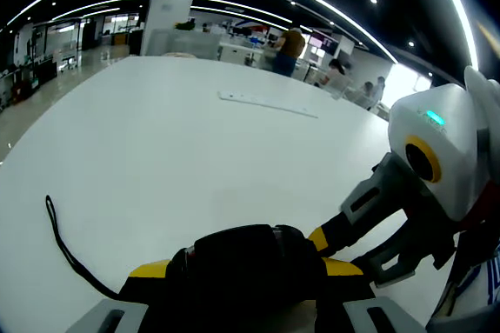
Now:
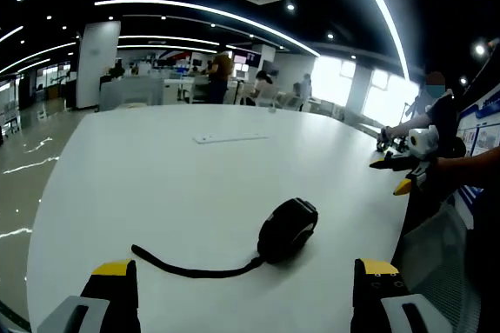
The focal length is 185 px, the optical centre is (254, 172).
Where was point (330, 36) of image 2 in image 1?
[411, 43]
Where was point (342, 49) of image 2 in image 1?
[420, 63]
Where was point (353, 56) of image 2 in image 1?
[430, 74]
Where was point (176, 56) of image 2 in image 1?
[253, 28]
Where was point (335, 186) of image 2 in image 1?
hidden
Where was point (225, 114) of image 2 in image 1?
[277, 82]
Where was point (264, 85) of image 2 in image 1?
[336, 75]
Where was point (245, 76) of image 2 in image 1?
[318, 61]
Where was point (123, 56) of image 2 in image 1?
[197, 17]
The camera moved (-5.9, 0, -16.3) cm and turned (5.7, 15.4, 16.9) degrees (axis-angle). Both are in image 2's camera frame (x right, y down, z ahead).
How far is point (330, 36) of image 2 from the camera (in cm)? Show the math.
In image 1: (411, 43)
Lens distortion: too large to triangulate
Estimated depth: about 374.0 cm
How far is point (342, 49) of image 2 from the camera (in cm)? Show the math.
In image 1: (420, 63)
Lens distortion: too large to triangulate
Estimated depth: about 424.2 cm
